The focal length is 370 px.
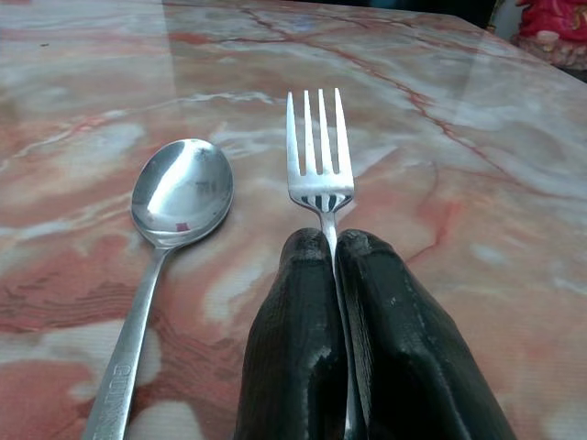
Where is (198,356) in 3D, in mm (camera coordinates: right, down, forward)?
(-28, 42, 108)

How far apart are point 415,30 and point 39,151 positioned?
1.725ft

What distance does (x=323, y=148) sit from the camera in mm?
155

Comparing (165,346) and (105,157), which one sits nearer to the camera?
(165,346)

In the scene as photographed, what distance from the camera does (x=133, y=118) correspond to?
239 mm

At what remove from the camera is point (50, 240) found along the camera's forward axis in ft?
0.474

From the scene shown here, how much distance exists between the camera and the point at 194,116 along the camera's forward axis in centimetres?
24.5

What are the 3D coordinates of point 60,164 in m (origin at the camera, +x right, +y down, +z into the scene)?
(-0.120, -0.026, 0.190)

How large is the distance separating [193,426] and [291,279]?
0.169 feet

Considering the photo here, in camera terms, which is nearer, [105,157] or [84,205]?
[84,205]

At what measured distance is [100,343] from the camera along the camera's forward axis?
0.361 ft

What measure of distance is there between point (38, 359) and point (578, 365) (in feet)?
0.526

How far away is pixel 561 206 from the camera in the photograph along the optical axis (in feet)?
0.612

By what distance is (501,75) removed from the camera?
0.382 meters

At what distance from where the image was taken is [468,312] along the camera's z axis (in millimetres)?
127

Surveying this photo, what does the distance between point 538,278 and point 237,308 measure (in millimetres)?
116

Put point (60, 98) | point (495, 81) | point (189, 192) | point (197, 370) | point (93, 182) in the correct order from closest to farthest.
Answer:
point (197, 370) → point (189, 192) → point (93, 182) → point (60, 98) → point (495, 81)

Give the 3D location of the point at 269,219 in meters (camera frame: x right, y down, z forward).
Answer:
(-0.010, 0.002, 0.160)

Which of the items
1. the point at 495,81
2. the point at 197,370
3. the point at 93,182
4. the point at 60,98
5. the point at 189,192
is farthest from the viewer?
the point at 495,81

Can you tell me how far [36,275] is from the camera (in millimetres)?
130

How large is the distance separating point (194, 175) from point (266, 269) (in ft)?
0.156

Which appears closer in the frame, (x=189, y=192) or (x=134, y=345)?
(x=134, y=345)

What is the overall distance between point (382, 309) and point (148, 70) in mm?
322
